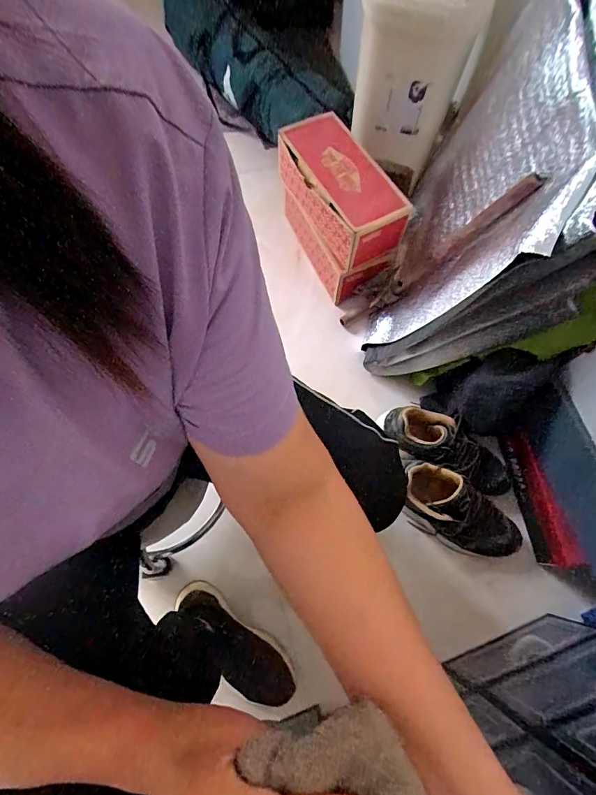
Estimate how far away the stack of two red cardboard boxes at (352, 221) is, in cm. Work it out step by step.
Edges: (286, 126), (373, 278)
True size ≈ 39.0 cm
Size in the image = √((373 - 286)² + (278 - 126)²) = 175 px
Focal length ≈ 390 px
Depth = focal length × true size / size in the image = 390 × 39.0 / 175 = 86.9 cm
